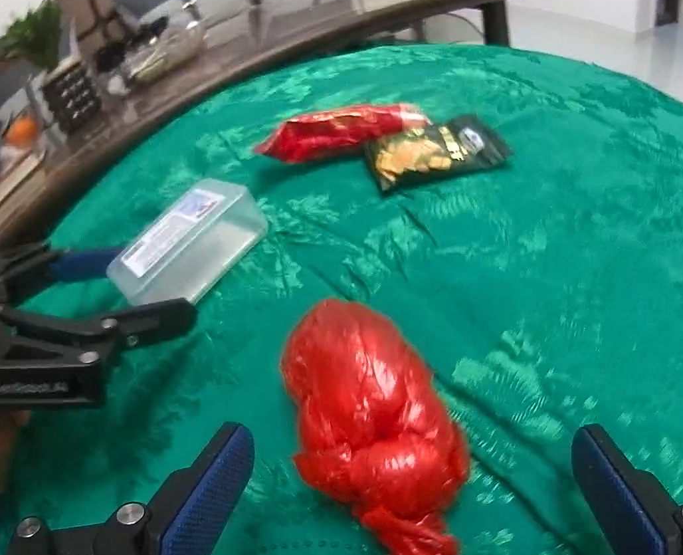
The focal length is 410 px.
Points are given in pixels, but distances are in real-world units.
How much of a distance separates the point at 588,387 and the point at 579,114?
235 mm

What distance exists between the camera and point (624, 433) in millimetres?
107

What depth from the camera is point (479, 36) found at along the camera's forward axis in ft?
2.73

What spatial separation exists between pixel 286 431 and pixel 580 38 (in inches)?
91.48

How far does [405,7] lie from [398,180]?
525mm

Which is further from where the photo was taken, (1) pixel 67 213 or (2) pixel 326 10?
(2) pixel 326 10

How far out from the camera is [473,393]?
13.6cm

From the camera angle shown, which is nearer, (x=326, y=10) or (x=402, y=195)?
(x=402, y=195)

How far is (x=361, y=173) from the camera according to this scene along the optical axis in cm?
26.2

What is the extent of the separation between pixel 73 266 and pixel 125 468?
0.398 feet

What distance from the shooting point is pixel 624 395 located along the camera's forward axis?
0.12 m

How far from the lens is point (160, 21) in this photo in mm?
617

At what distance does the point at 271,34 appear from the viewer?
609 millimetres

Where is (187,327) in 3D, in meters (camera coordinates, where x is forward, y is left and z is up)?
(0.188, 0.075, -0.022)

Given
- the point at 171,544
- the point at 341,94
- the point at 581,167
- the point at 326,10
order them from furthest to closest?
the point at 326,10
the point at 341,94
the point at 581,167
the point at 171,544

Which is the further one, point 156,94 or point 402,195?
point 156,94

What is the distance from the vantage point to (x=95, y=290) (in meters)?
0.27

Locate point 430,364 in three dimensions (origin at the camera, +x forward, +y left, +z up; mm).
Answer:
(151, -34, -33)

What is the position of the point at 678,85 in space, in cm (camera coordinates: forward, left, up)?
(116.6, -137.6, 88.5)

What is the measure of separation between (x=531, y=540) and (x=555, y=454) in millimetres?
30

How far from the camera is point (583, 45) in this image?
1.53 m

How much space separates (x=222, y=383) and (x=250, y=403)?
2.0 centimetres

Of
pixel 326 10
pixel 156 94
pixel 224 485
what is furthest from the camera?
pixel 326 10
